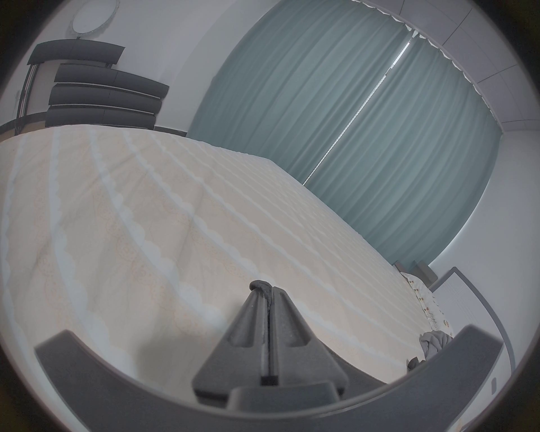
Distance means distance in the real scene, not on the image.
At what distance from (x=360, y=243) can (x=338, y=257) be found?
0.487 m

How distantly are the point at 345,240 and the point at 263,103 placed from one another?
143.5 centimetres

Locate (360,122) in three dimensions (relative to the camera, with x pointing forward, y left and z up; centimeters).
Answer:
(100.2, -79.3, 80.9)

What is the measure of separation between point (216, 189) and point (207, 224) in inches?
4.22

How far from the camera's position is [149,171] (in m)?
0.186

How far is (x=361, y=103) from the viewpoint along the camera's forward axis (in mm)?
942

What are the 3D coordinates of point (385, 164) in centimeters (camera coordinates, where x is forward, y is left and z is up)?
(102.9, -101.4, 45.5)

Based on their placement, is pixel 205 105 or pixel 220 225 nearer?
pixel 220 225

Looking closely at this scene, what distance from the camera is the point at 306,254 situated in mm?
277

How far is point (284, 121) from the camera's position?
1221 mm

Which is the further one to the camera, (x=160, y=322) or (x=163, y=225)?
(x=163, y=225)

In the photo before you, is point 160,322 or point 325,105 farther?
point 325,105

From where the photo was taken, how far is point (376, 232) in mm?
1207

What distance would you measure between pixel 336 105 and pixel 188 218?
1.476m

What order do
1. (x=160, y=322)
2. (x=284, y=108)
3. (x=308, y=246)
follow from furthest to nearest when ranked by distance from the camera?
(x=284, y=108), (x=308, y=246), (x=160, y=322)

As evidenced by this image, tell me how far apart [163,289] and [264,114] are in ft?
5.181

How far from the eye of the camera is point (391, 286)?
49.7 centimetres

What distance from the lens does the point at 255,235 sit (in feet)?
0.761

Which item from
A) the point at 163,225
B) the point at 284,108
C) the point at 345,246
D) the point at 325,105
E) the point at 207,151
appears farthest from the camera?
the point at 284,108

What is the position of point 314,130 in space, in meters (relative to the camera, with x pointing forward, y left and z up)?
(1.158, -0.397, 0.765)

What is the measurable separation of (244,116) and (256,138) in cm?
29.4

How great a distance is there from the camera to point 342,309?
0.669ft

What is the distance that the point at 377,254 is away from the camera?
87.3 centimetres
